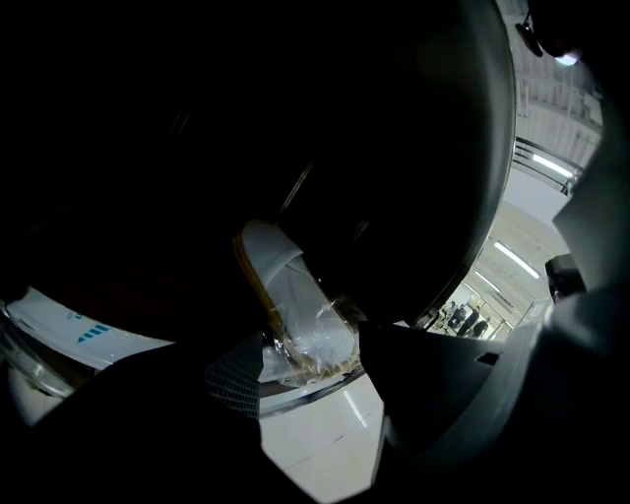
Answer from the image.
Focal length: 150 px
Operator: what is distance of the spot at (308, 171) to the camera
No need to be exact. Spell it out.
Robot: Forty-two centimetres
